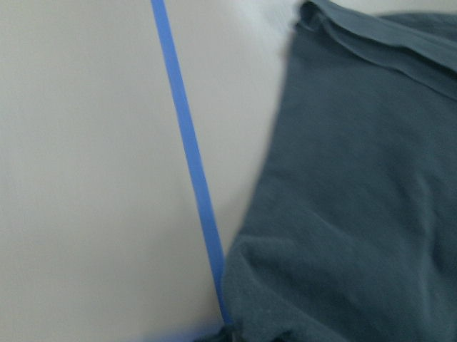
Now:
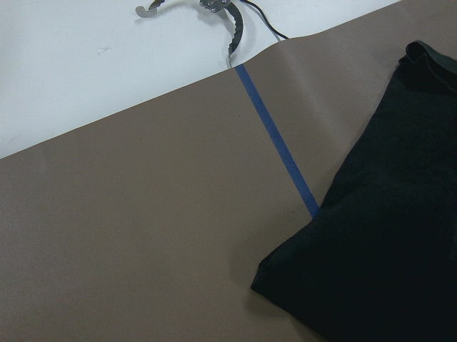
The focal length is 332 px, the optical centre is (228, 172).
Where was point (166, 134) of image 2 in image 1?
out of view
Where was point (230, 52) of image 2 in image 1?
out of view
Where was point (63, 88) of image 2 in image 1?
out of view
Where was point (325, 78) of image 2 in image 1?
out of view
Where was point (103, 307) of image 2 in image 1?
out of view
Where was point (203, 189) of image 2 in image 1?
out of view
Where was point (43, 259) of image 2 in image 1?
out of view
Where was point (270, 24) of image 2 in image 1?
out of view
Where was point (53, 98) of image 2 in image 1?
out of view
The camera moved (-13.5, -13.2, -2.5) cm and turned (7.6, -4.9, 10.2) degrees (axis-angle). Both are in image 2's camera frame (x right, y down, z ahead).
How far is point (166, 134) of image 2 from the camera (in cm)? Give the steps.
In image 1: out of view, so can't triangulate
Depth ~ 34.8 cm
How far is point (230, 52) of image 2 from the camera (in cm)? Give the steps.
In image 1: out of view, so can't triangulate
Depth ~ 48.6 cm
